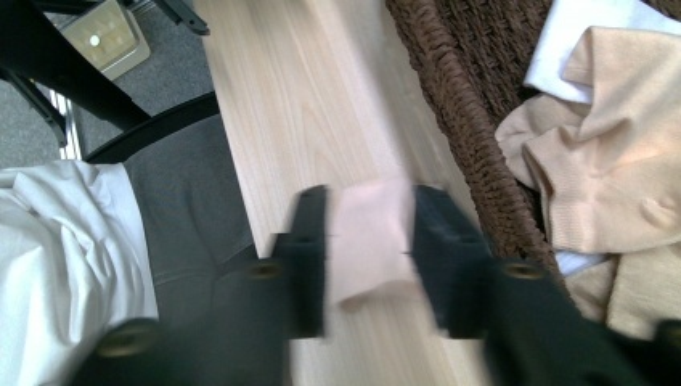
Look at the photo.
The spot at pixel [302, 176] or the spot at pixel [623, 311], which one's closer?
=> spot at pixel [623, 311]
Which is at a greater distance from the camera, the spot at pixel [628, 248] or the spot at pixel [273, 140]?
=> spot at pixel [273, 140]
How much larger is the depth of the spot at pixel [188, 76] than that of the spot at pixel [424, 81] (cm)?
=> 90.0
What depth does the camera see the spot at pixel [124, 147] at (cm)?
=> 53.7
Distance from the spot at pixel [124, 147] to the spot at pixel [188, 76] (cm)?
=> 70.6
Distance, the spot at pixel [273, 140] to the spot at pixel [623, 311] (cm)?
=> 24.7
